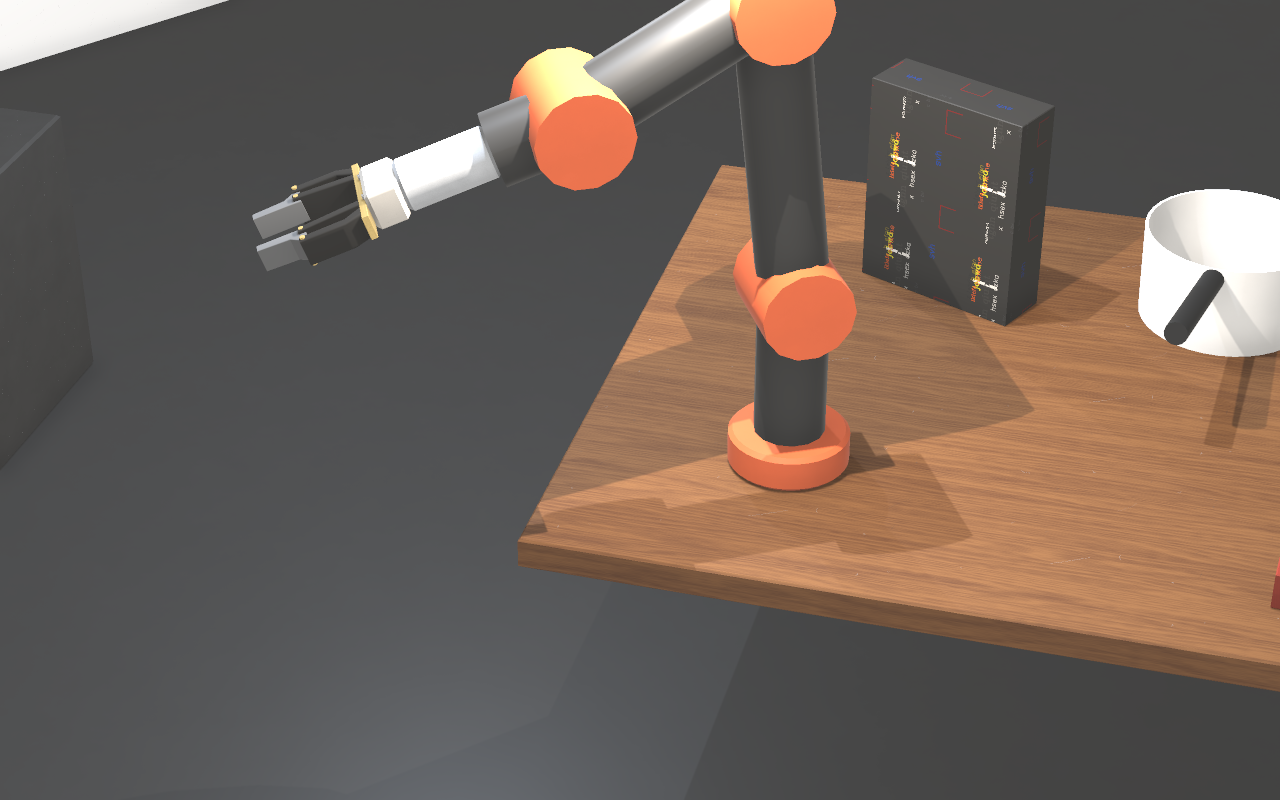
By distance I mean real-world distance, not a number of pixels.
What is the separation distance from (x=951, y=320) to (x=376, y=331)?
1.389 meters

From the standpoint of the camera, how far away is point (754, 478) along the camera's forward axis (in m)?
2.322

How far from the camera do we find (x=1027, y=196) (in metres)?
2.502

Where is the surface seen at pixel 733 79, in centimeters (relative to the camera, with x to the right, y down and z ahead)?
(16.2, -55.6, 449.0)

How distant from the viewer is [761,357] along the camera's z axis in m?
2.288

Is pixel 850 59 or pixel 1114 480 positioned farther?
pixel 850 59

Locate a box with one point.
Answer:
(956, 189)

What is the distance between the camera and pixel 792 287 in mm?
2211

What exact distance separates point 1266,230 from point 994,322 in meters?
0.296

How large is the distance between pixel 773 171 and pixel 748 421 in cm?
28.1

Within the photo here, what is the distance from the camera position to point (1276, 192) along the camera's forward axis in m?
4.138

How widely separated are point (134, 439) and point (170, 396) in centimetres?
11.4

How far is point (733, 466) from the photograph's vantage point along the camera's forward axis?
2.341 m

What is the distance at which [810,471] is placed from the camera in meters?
2.308

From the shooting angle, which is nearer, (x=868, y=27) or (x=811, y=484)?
(x=811, y=484)

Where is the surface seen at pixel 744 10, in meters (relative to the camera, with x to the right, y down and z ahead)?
(0.083, -0.310, 2.060)

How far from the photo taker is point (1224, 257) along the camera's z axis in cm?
263.8

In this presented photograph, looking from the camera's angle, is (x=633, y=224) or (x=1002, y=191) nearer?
(x=1002, y=191)
